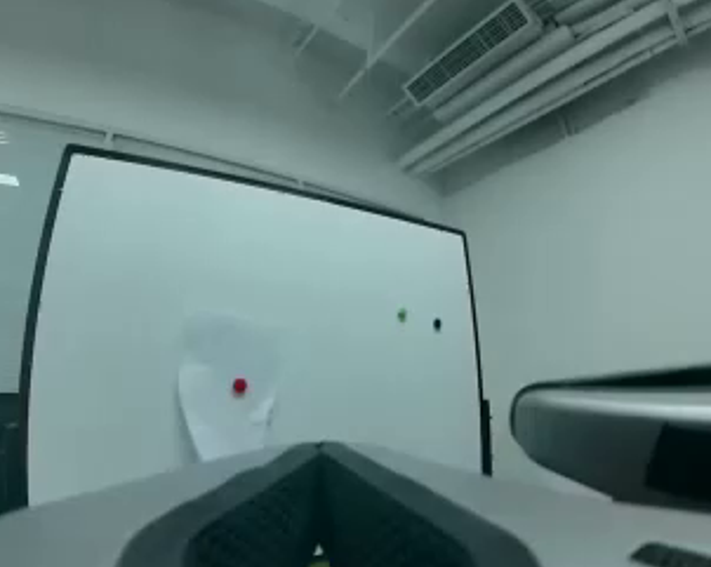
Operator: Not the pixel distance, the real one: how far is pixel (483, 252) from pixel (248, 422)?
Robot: The segment joining pixel (483, 252) and pixel (248, 422) has a length of 2.35 metres.
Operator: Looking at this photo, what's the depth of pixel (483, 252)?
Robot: The distance from the camera to pixel (483, 252) comes out to 2.63 metres.
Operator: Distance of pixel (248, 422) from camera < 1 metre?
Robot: yes
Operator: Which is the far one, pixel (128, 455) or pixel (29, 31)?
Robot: Of pixel (128, 455) and pixel (29, 31), the more remote from the camera is pixel (29, 31).
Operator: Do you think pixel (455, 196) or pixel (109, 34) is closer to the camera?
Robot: Pixel (455, 196) and pixel (109, 34) differ in depth, and the closer of them is pixel (109, 34).
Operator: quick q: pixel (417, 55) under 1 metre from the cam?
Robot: no
